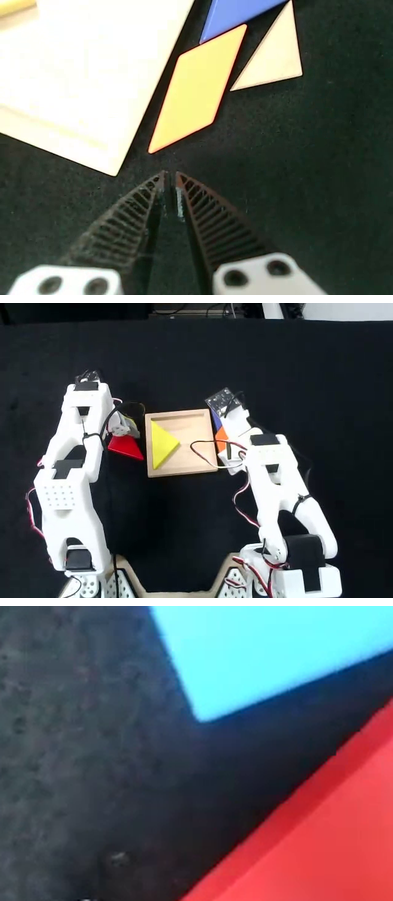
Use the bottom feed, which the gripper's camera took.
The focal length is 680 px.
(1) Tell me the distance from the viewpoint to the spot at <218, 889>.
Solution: It's about 0.099m away.
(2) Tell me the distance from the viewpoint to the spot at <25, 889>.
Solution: It's about 0.107m away.
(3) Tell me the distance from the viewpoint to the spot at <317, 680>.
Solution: It's about 0.094m away.
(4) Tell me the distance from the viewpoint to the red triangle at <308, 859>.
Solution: It's about 0.095m away.
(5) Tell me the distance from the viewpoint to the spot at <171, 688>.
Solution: It's about 0.094m away.
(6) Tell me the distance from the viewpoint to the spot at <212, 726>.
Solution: It's about 0.096m away.
